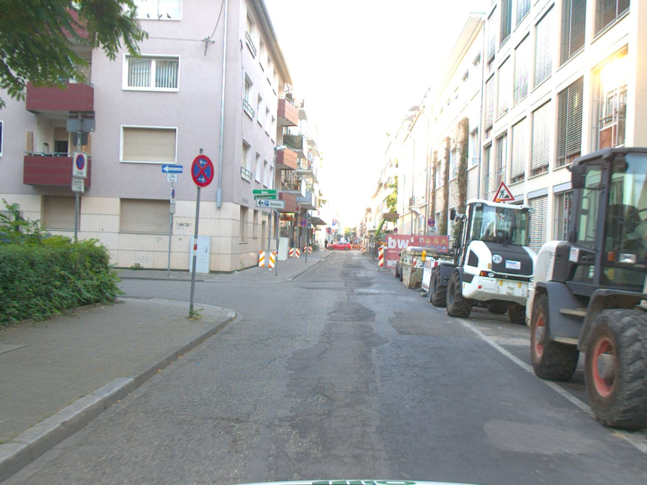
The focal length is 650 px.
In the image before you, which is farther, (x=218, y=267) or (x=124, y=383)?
(x=218, y=267)

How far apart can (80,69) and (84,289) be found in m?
3.70

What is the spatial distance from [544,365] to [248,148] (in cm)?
2316

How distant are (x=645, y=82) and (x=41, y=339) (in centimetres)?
1432

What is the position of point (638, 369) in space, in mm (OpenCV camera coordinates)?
(2622, 1009, 5421)

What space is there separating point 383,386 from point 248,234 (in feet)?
77.5

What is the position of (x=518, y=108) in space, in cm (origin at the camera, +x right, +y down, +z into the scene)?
(806, -529, 2688)

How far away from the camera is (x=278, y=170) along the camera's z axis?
138 feet

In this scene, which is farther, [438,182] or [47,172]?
[438,182]

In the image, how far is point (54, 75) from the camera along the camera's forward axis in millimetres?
11034

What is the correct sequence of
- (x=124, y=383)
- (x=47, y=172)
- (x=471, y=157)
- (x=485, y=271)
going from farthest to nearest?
(x=471, y=157) → (x=47, y=172) → (x=485, y=271) → (x=124, y=383)

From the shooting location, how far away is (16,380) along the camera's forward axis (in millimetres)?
6931

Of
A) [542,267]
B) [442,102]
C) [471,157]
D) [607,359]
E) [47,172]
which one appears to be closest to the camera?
[607,359]

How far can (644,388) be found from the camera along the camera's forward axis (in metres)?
5.39

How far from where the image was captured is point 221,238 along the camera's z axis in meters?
26.4

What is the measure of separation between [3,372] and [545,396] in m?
6.04

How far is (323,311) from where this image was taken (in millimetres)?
15665

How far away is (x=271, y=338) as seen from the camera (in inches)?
446

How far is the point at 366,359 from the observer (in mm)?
9285

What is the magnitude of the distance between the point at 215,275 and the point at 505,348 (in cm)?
1727

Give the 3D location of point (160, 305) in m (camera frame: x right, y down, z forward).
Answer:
(-4.10, 1.51, 16.44)

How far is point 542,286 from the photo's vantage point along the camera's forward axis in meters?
8.77

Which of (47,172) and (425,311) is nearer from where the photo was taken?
(425,311)
